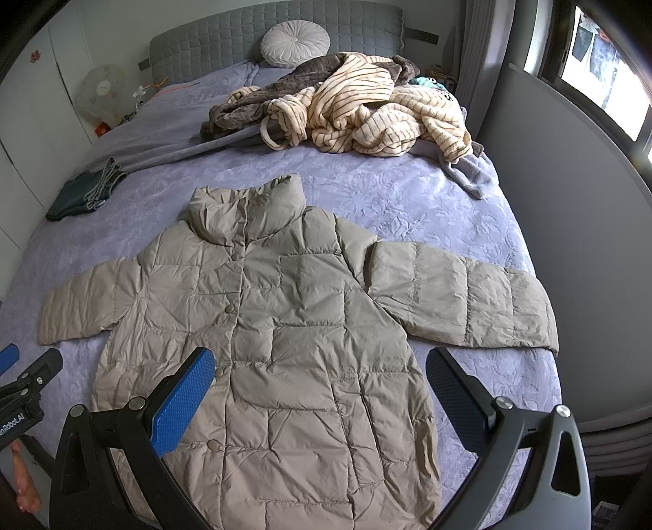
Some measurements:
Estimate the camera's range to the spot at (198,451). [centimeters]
~22.6cm
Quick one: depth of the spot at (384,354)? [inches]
~12.5in
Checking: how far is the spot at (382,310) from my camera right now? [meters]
~0.342m
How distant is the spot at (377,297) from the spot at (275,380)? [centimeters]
~18.2cm
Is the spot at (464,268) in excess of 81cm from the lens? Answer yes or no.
no
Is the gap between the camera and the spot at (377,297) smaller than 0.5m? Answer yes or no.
yes
